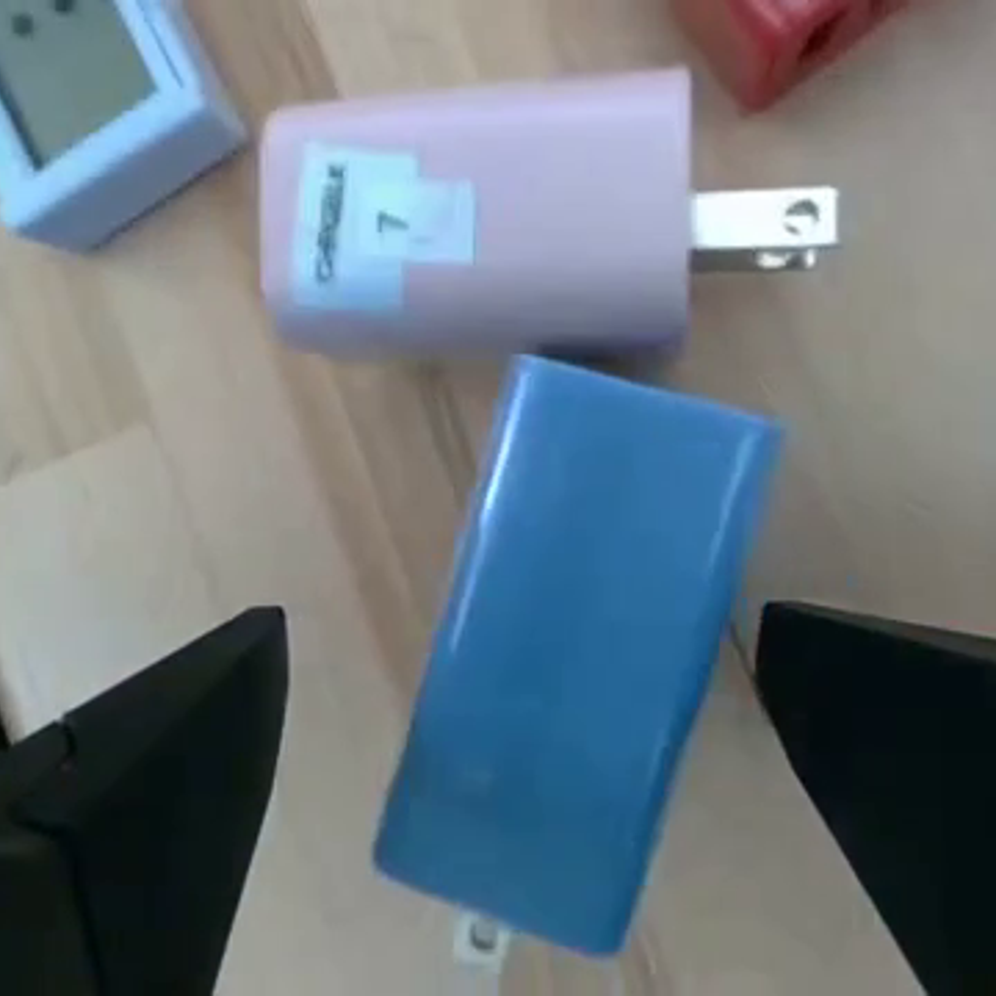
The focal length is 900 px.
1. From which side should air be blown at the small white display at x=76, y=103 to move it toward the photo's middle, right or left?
left
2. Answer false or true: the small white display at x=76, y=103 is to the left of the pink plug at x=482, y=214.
true
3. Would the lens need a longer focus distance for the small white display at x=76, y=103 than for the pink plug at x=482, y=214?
yes
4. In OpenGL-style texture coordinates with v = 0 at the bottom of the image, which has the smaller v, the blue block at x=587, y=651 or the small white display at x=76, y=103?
the blue block
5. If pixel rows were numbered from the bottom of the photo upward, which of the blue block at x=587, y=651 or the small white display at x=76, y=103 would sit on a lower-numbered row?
the blue block
